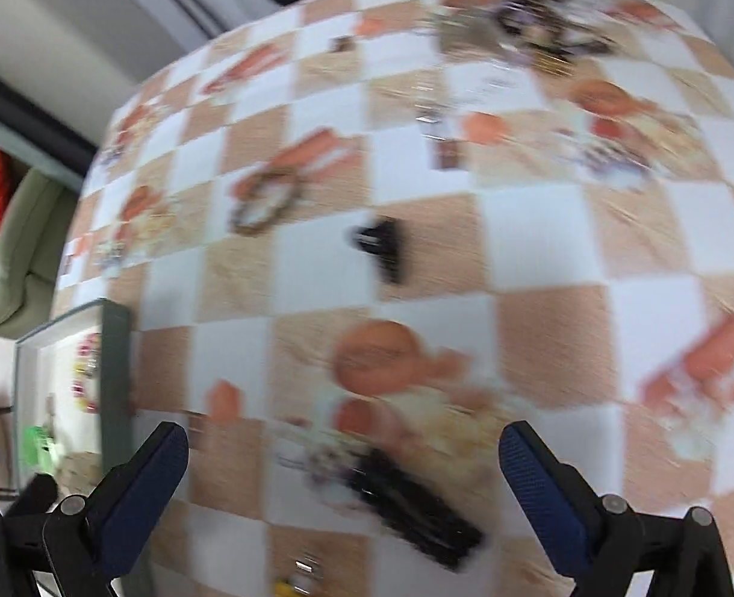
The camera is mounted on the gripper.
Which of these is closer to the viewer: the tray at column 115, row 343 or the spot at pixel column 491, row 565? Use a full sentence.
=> Comparing how far the tray at column 115, row 343 and the spot at pixel column 491, row 565 are from the camera, the nearer is the spot at pixel column 491, row 565.
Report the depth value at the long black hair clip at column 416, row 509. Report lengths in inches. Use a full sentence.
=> The long black hair clip at column 416, row 509 has a depth from the camera of 6.3in.
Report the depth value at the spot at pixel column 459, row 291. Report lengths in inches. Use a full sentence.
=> The depth of the spot at pixel column 459, row 291 is 7.7in.
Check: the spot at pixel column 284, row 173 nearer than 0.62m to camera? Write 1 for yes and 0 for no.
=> 1
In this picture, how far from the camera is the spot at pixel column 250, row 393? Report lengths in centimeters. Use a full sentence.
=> In camera coordinates, the spot at pixel column 250, row 393 has a depth of 21.4cm.
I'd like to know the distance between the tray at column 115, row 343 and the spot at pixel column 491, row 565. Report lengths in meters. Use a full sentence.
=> Taking depth into account, the tray at column 115, row 343 and the spot at pixel column 491, row 565 are 0.303m apart.
